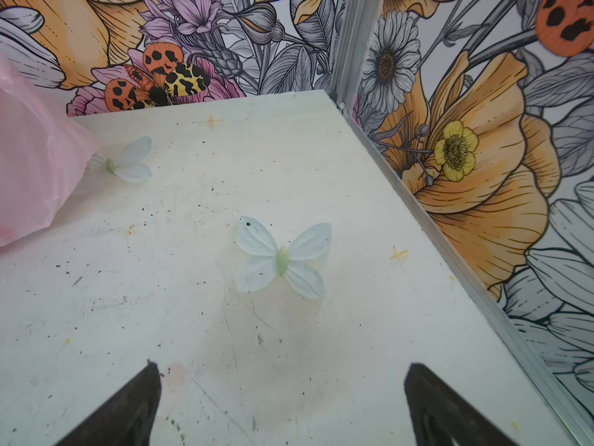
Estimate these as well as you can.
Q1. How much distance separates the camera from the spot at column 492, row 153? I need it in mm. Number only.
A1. 285

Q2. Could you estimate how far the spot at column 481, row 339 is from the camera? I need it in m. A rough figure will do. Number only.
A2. 0.23

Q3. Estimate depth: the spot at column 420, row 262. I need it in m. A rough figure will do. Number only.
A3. 0.27

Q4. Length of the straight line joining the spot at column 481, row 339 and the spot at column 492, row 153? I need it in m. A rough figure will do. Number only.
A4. 0.18

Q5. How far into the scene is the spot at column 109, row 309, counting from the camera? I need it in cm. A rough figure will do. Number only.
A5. 20

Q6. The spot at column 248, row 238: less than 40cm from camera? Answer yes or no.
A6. Yes

